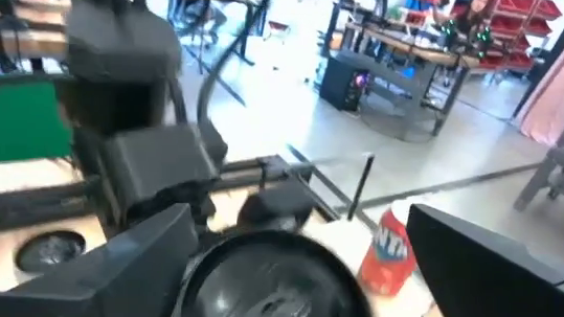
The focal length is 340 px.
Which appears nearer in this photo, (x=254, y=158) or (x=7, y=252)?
(x=7, y=252)

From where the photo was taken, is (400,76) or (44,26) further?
(400,76)

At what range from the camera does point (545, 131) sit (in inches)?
159.20

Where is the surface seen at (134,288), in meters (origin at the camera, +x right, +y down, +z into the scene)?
(-0.031, 0.027, 0.070)

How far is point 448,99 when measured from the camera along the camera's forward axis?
3.61 m

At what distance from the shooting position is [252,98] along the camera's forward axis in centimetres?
355.4

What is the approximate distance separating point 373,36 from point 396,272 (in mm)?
3502

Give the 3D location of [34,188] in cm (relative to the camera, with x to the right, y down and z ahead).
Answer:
(-40.5, 5.0, 54.2)

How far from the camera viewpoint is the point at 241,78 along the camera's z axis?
4007mm

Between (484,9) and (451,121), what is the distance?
1272 millimetres

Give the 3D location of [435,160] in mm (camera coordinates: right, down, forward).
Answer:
(1403, 19, 3118)

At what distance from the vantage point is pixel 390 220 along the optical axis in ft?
1.42

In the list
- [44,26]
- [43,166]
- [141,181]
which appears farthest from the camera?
[44,26]

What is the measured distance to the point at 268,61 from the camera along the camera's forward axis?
478.1 cm

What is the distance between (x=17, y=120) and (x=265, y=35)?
173.95 inches

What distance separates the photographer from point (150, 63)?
0.604 ft

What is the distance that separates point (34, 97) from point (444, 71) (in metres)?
3.75

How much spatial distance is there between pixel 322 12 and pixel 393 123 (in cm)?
207.9

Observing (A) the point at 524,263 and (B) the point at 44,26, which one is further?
(B) the point at 44,26

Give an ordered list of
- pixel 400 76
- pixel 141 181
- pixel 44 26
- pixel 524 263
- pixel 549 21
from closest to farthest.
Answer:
pixel 524 263 < pixel 141 181 < pixel 44 26 < pixel 400 76 < pixel 549 21

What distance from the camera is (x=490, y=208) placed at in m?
2.56

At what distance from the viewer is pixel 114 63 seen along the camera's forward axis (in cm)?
17.4

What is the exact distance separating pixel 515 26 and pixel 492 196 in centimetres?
310.9
